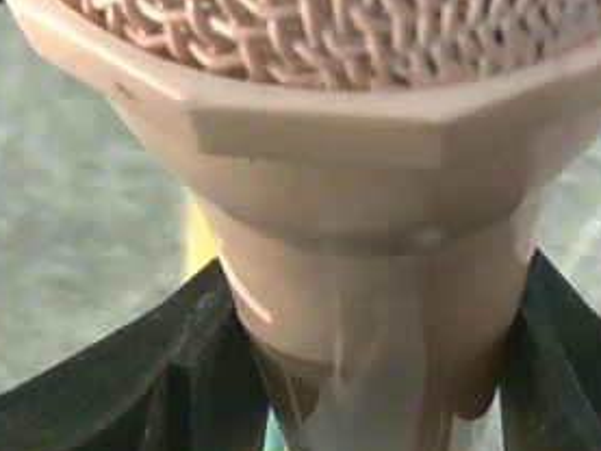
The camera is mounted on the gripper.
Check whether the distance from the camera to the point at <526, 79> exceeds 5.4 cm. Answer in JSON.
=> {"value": true}
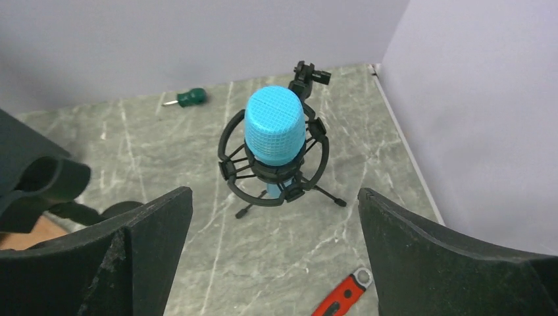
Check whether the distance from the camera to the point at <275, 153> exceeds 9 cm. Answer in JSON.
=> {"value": true}
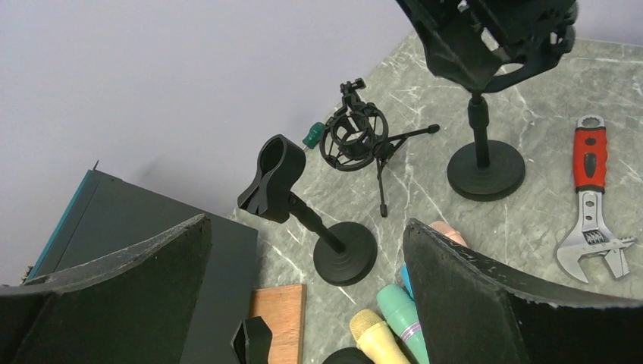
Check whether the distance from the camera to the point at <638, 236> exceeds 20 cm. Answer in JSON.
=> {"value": true}
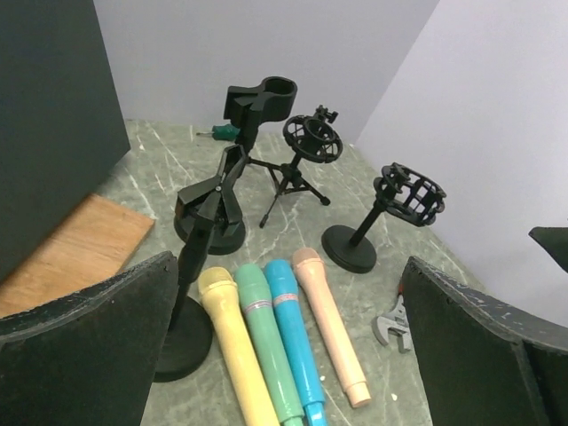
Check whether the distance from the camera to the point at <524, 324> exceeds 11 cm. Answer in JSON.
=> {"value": false}
